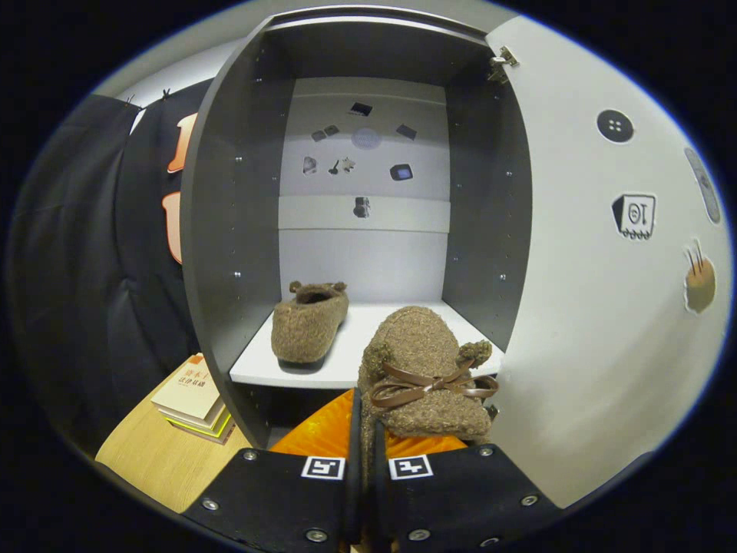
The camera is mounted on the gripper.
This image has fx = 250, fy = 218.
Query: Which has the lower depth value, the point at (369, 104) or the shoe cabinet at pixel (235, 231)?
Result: The shoe cabinet at pixel (235, 231).
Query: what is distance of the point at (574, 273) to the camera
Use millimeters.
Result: Approximately 157 mm.
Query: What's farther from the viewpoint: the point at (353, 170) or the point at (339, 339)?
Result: The point at (353, 170).
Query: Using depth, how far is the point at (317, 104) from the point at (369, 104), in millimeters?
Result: Approximately 111 mm.
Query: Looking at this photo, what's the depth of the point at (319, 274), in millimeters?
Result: Approximately 479 mm.
